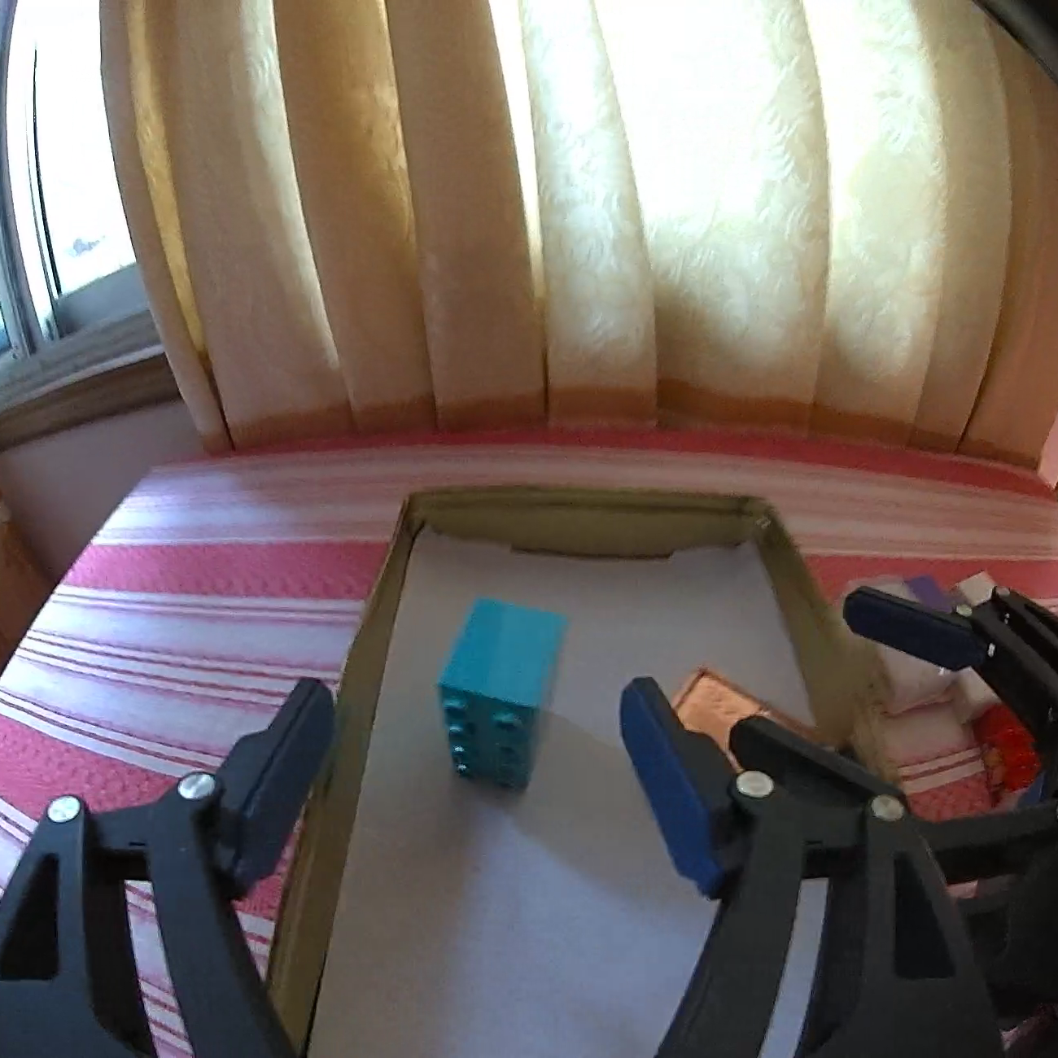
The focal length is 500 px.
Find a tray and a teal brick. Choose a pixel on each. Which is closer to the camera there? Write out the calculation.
Tray: pixel (372, 618), depth: about 19.5 cm
Teal brick: pixel (500, 692), depth: about 13.9 cm
Compare the depths: 13.9 < 19.5
Closer: teal brick
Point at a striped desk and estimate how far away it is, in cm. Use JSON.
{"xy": [189, 618], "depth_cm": 26.1}
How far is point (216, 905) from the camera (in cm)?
4.9
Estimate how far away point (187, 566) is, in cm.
29.9
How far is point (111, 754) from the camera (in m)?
0.188
